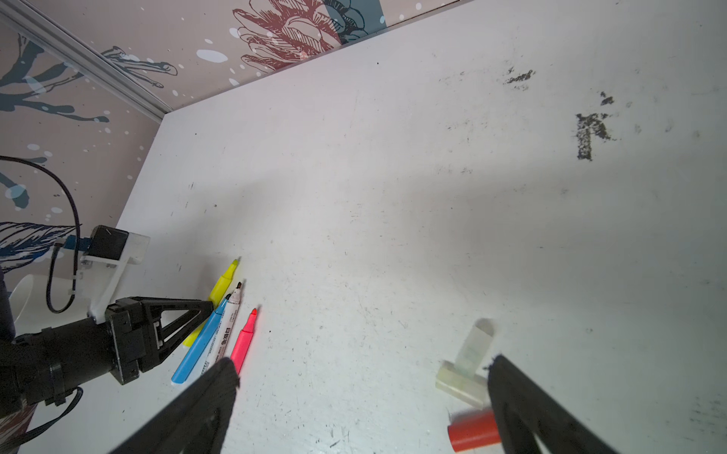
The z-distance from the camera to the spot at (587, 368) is 7.1 in.
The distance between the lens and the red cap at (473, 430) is 7.4 in.
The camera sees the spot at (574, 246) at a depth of 8.1 in.
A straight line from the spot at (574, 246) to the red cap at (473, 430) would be 6.1 in long.
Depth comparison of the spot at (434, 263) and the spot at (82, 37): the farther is the spot at (82, 37).
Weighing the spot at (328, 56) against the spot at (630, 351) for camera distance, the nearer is the spot at (630, 351).
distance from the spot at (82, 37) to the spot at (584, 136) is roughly 34.9 in
